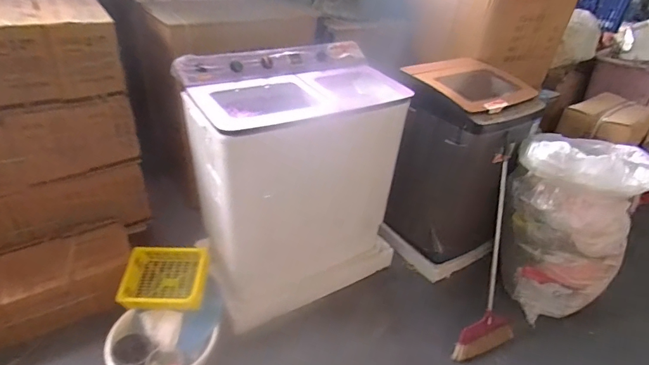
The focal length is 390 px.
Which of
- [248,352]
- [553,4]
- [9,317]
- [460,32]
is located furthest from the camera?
[460,32]

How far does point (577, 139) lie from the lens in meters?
2.161

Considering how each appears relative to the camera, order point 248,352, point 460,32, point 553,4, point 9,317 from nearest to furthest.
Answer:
1. point 9,317
2. point 248,352
3. point 553,4
4. point 460,32

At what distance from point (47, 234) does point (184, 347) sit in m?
0.842

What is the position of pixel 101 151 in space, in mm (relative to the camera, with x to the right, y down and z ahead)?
(-976, -135, 1728)

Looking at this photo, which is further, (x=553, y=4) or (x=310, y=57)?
(x=553, y=4)

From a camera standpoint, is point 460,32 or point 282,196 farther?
point 460,32

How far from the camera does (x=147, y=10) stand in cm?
193.9

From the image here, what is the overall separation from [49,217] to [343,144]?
52.64 inches

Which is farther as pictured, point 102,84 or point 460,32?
point 460,32

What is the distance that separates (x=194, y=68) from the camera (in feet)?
4.813

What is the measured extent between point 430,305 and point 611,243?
0.874 meters

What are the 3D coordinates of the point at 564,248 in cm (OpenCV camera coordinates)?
(109.3, 30.2, 179.8)

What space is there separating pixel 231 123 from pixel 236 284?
30.93 inches

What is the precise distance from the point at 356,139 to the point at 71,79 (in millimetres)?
1134

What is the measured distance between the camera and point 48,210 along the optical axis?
5.673 feet

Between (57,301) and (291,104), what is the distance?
1.209 metres

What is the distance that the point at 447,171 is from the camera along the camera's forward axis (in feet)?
6.075

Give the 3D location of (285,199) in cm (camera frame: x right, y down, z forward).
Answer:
(-16.4, 7.1, 166.0)

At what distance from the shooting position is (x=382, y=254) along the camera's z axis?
80.95 inches

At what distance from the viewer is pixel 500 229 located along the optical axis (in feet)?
5.682

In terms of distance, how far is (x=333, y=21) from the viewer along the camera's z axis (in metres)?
2.312

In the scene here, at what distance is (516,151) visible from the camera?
6.174 ft
